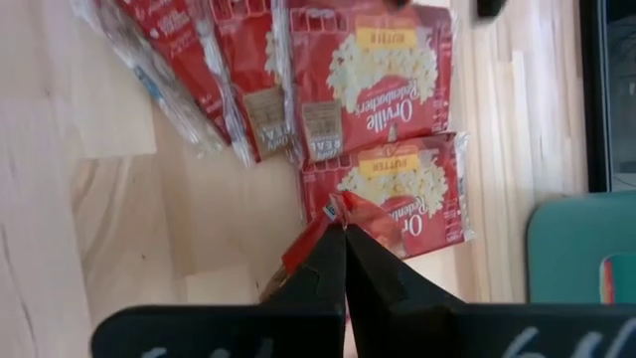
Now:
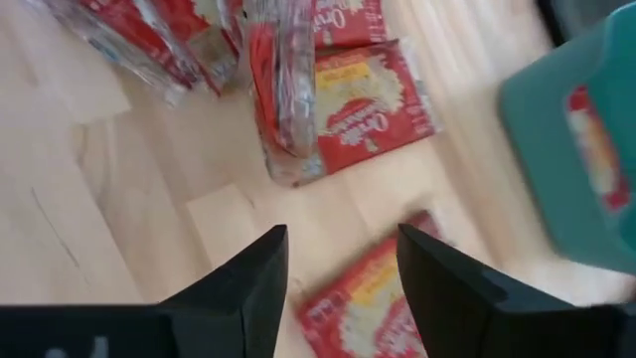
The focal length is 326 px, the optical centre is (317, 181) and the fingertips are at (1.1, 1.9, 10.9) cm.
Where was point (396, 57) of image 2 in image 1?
[448, 153]
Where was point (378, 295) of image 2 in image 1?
out of view
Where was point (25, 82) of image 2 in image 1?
[39, 91]
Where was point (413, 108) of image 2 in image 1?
[450, 213]
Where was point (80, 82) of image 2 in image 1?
[106, 108]
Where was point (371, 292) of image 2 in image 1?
out of view
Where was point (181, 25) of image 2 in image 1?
[245, 76]
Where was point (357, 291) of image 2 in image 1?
out of view
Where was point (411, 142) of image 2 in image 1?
[438, 249]
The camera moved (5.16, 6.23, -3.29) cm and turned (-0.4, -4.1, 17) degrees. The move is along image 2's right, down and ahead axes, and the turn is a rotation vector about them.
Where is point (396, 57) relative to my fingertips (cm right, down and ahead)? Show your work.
Same point in image 1: (448, 153)
Lens distortion: small
Without the rotation = (448, 153) rotated by (0.4, 4.1, -17) degrees = (461, 108)
Parallax in x = 461 - 396 = 65 px
Pixels from centre = 461 - 317 = 144 px
Depth = (focal length * move right - pixels from centre * move ahead) / parallax = (326 * 5.16 - 144 * (-3.29)) / 65 = (1682.16 - (-473.76)) / 65 = 2155.92 / 65 = 33.2 cm
Right of the camera = (x - centre x) * depth / focal length = (396 - 317) * 33.2 / 326 = 8.0 cm
Down from the camera = (y - centre y) * depth / focal length = (57 - 181) * 33.2 / 326 = -12.6 cm
From the fingertips = (right, down, depth) - fingertips = (8.0, -12.6, 33.2) - (1.1, 1.9, 10.9) = (6.9, -14.5, 22.3) cm
Between the fingers? no
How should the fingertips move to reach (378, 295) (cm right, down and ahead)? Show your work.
Same point in image 1: out of view, so can't triangulate
Estimated depth: about 27.4 cm
Right of the camera = (x - centre x) * depth / focal length = (378 - 317) * 27.4 / 326 = 5.1 cm
Down from the camera = (y - centre y) * depth / focal length = (295 - 181) * 27.4 / 326 = 9.6 cm
From the fingertips = (right, down, depth) - fingertips = (5.1, 9.6, 27.4) - (1.1, 1.9, 10.9) = (4.0, 7.7, 16.5) cm
Between the fingers? no
